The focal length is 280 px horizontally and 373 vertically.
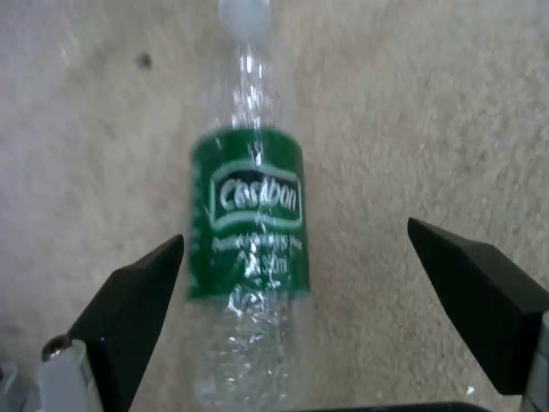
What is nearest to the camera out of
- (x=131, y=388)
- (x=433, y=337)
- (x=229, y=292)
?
(x=131, y=388)

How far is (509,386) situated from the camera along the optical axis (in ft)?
0.254

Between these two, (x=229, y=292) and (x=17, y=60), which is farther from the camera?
(x=17, y=60)

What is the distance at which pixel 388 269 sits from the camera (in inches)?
6.08

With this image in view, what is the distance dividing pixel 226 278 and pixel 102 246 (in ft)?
0.329

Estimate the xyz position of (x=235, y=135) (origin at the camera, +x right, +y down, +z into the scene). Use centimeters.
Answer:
(-1.7, -2.2, 12.5)

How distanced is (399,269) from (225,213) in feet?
0.322

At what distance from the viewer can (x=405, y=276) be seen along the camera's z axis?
15.3 cm

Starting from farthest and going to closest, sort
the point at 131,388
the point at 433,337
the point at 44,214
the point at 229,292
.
the point at 44,214 → the point at 433,337 → the point at 229,292 → the point at 131,388

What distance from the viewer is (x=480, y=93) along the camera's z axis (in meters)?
0.167

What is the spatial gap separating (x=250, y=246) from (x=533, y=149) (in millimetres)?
166

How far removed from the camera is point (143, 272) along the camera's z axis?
0.300 ft

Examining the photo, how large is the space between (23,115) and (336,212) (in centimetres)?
21.7

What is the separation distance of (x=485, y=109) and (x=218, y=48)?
169 millimetres

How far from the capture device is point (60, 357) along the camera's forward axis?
66 mm

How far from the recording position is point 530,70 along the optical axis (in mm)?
166

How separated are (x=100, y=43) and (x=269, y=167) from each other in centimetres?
16.2

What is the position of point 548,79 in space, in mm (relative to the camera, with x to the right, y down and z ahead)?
(161, -54, 164)

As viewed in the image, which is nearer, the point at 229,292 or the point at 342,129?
the point at 229,292

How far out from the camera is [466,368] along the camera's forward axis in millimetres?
142

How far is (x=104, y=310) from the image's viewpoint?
77mm

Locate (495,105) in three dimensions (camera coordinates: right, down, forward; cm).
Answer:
(13.1, -4.3, 16.5)
